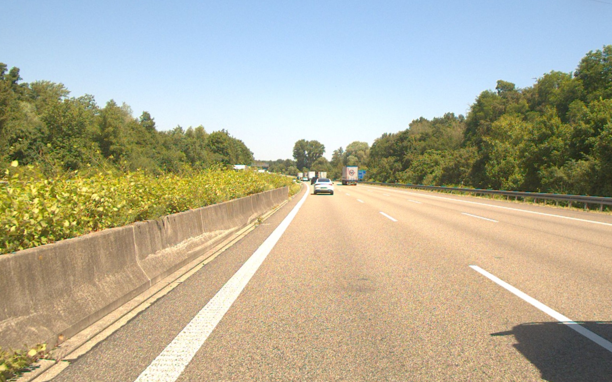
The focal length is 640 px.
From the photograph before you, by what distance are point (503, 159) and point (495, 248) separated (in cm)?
5354

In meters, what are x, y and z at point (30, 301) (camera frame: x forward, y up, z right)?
(5.81, -0.93, -2.42)

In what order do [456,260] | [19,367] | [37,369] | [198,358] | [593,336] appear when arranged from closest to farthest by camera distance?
[19,367]
[37,369]
[198,358]
[593,336]
[456,260]

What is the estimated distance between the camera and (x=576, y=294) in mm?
8507

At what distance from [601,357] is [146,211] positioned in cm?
659

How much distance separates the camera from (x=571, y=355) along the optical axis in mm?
5577

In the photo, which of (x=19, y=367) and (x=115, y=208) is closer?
(x=19, y=367)

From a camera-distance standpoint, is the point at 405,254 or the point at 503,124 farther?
the point at 503,124

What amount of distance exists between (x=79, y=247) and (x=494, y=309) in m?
4.74

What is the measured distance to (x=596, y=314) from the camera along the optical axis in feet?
23.7

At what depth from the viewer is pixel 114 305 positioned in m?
7.44

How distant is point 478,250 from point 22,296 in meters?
10.2

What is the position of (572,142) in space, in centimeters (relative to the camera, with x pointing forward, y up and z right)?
(4529, 336, 1923)

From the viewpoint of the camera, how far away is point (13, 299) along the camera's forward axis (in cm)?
547

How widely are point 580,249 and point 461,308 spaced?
7504 mm

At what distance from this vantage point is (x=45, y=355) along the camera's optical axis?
5368mm

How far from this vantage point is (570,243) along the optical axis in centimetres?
1526

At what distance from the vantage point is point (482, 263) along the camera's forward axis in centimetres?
1157

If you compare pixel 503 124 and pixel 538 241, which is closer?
pixel 538 241

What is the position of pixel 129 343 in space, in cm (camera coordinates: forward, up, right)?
(616, -136, -166)

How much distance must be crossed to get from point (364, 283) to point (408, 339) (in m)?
3.26

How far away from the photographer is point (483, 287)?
30.0 ft

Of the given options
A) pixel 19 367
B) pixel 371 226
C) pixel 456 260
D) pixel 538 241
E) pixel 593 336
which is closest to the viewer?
pixel 19 367
